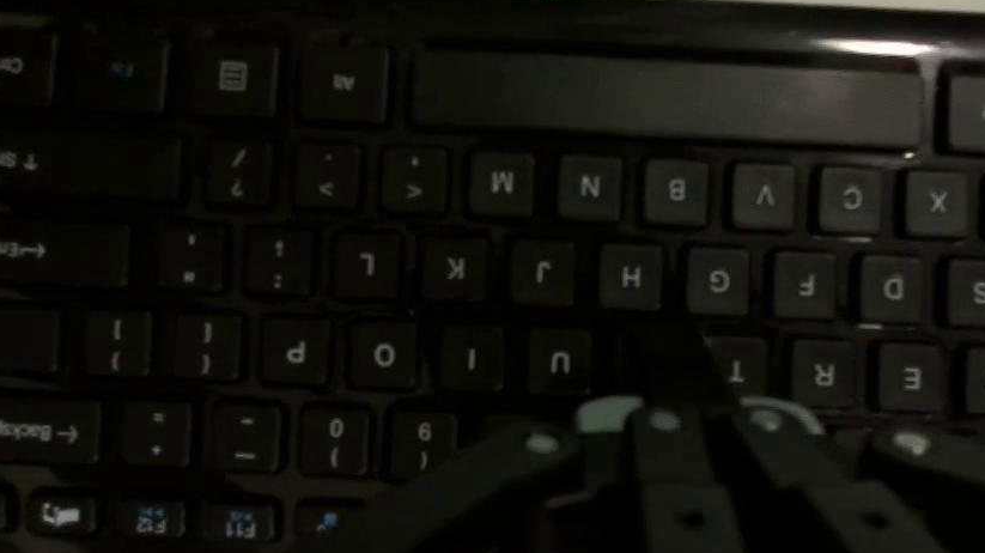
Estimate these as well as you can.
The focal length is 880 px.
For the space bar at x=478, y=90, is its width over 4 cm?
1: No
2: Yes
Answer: 1
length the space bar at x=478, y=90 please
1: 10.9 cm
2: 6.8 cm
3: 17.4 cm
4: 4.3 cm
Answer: 1
